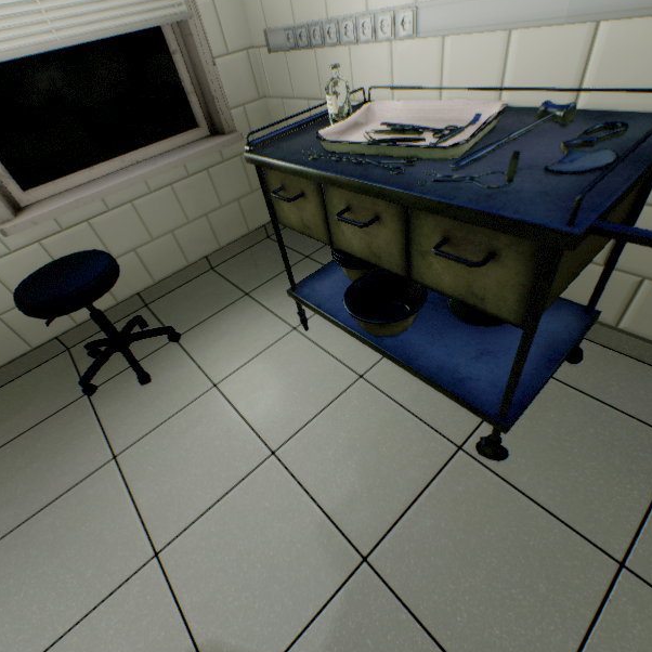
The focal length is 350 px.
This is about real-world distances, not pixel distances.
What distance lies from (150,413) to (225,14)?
2.14 meters

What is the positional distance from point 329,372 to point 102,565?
1085 mm

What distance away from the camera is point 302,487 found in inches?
49.1

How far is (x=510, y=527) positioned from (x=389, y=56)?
1.84 metres

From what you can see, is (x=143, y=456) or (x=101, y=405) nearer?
(x=143, y=456)

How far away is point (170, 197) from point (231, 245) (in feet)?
1.66

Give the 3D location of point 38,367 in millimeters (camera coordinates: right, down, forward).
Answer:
(-1673, 245, 2011)

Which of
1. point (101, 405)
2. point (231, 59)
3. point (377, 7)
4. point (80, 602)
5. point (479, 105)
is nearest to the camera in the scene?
point (479, 105)

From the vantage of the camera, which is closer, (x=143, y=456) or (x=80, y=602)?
(x=80, y=602)

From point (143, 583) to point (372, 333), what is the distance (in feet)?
3.74

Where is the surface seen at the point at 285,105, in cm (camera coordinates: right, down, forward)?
(-25, -135, 215)

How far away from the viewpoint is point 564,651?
2.77 ft

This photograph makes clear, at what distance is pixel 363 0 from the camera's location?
4.73ft

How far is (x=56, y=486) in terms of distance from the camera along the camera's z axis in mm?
1422

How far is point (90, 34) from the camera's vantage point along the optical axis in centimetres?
156

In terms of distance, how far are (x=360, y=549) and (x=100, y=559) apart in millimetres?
902

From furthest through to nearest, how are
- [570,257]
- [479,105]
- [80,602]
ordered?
[80,602] → [479,105] → [570,257]

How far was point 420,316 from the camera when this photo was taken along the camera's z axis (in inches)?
54.9

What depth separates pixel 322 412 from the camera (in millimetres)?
1467

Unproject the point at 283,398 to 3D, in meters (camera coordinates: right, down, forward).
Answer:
(-0.19, 0.33, 1.55)

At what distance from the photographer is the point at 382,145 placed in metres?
0.96

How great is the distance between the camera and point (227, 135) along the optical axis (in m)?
2.15

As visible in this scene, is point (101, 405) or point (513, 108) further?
point (101, 405)
